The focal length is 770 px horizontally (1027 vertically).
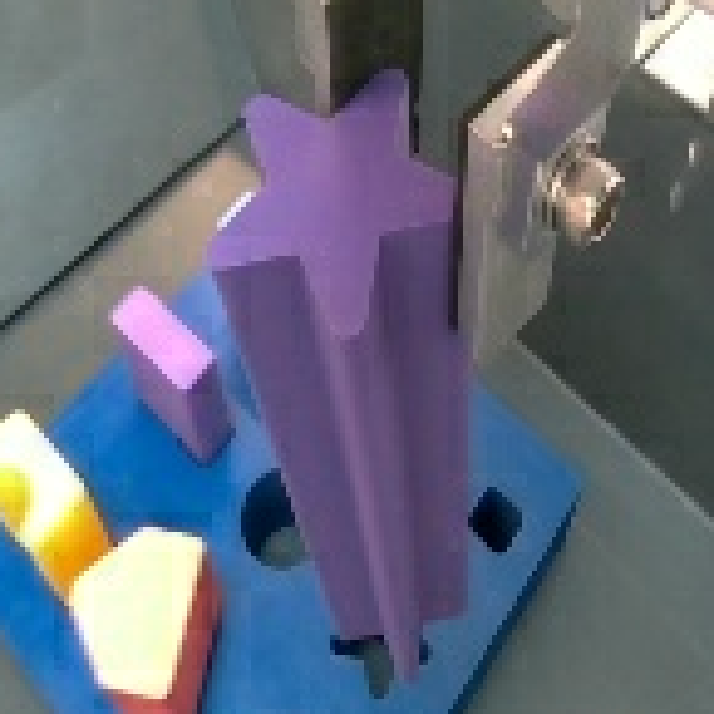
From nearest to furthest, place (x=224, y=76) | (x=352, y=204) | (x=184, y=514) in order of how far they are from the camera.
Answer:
1. (x=352, y=204)
2. (x=184, y=514)
3. (x=224, y=76)

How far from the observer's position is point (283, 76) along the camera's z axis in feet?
1.835

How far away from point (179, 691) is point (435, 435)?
189 millimetres

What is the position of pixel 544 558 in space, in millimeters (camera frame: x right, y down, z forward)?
(94, 76, 379)

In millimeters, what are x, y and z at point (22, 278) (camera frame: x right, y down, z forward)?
(-215, -38, 504)

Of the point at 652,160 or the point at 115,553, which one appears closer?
the point at 115,553

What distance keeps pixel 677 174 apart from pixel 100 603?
0.960 feet

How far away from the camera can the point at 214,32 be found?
57.0cm

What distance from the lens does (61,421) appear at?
0.408 meters

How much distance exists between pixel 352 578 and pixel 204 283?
269 mm

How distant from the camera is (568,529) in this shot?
429 millimetres

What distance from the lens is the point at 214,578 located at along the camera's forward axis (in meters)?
0.343

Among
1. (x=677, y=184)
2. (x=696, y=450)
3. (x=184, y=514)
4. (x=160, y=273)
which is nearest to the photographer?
(x=677, y=184)

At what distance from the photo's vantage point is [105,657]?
30.2 centimetres

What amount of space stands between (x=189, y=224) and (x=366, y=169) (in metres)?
0.415

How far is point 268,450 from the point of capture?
0.399 m

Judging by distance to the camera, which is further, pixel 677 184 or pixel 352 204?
pixel 677 184

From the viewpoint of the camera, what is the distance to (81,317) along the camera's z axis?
0.503 m

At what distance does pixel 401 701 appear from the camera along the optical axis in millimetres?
340

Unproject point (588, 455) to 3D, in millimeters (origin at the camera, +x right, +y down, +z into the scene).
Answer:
(138, 44, 450)

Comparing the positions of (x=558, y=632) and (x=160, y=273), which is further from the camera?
(x=160, y=273)

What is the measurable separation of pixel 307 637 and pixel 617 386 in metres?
0.212

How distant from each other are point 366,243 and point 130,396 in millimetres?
310
